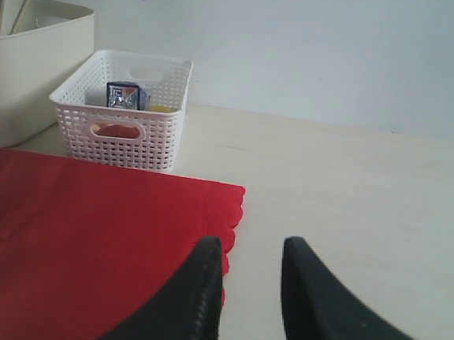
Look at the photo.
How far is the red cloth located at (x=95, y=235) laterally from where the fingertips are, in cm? left by 14.7 cm
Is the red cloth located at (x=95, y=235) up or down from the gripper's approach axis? down
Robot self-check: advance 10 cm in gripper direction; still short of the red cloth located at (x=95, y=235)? yes
